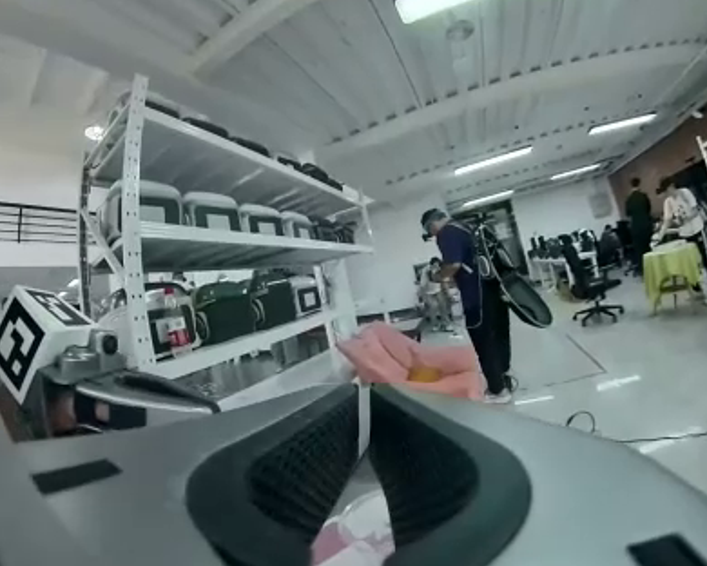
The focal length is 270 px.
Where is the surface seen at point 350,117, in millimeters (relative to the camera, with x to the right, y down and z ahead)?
(-42, -1870, 2752)

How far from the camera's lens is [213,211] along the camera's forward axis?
1.16 meters

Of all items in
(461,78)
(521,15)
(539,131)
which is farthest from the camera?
(539,131)

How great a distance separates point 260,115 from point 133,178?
6.563 ft

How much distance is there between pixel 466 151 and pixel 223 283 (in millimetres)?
4528

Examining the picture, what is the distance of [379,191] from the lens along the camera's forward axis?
5.17m

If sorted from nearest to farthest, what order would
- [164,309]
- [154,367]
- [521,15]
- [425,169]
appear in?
[154,367] → [164,309] → [521,15] → [425,169]

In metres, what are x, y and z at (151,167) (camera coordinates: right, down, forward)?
(-0.974, -0.524, 1.069)

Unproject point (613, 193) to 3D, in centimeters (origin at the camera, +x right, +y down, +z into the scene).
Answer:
(514.6, -163.7, 392.8)

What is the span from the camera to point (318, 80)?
2.07m

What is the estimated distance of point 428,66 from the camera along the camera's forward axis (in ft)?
6.67

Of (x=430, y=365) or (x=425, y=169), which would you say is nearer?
(x=430, y=365)

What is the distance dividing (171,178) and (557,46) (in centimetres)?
349.4

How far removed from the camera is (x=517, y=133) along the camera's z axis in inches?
142.71

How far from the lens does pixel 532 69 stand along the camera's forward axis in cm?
208.6

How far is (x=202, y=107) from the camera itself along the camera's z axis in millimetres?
1806

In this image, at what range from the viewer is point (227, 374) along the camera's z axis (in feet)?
14.11

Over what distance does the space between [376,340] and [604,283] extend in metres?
3.17

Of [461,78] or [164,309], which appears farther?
[461,78]

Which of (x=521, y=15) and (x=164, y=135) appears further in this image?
(x=521, y=15)

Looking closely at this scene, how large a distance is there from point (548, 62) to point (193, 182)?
351.2cm

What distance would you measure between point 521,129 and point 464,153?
1.03 m

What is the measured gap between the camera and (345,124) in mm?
2885
